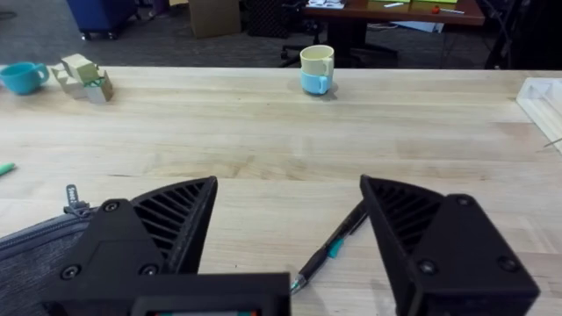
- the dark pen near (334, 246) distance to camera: 12.6 inches.
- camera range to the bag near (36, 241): 9.5 inches.
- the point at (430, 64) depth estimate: 99.2 inches.
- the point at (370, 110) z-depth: 20.5 inches.
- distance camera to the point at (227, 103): 21.3 inches.
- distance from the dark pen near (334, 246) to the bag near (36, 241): 9.8 inches.
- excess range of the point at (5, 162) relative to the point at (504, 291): 13.2 inches.
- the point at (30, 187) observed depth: 15.6 inches.
